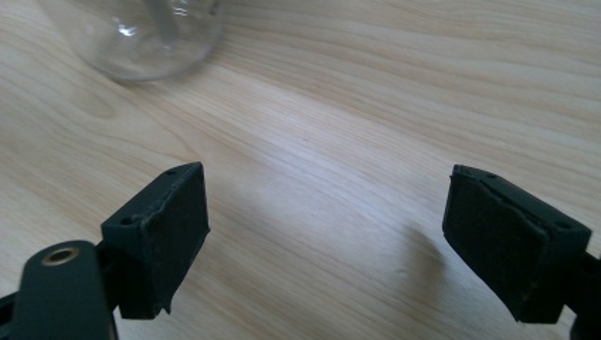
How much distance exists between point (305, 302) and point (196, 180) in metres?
0.052

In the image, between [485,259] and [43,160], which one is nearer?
[485,259]

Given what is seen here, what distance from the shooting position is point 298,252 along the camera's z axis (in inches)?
4.18

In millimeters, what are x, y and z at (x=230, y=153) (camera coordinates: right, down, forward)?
(-29, -7, 127)

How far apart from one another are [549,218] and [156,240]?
3.20 inches

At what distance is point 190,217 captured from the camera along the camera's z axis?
0.267ft

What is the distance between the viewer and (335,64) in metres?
0.152

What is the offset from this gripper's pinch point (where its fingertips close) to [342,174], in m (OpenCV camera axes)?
(0.008, -0.004, 0.009)

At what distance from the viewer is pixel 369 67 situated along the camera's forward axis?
15.1 cm

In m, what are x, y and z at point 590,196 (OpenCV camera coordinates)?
(0.110, 0.010, 0.116)

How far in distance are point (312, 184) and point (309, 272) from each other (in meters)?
0.033

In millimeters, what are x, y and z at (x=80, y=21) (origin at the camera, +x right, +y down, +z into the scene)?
(-124, -83, 172)

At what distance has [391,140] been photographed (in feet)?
0.424

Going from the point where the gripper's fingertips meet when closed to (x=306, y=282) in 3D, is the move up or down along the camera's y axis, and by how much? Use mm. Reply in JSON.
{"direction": "down", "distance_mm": 31}

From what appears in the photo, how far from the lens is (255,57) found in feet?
0.509

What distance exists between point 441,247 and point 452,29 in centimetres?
12.3

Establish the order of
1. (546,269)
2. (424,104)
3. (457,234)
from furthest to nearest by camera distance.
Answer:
(424,104), (457,234), (546,269)

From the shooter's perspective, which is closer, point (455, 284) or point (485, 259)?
point (485, 259)

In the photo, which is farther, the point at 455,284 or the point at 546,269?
the point at 455,284

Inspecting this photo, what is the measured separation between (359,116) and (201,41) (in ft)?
0.306

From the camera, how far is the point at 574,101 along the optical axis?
0.139 meters

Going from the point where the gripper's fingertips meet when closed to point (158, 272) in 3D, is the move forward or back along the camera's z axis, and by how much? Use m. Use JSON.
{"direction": "back", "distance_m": 0.047}

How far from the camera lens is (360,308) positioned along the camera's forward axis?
0.097m

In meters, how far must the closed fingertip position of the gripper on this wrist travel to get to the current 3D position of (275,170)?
0.022

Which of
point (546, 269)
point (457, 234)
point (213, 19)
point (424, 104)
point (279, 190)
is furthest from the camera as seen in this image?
point (213, 19)

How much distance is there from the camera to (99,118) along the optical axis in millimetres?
137

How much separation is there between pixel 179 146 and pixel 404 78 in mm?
108
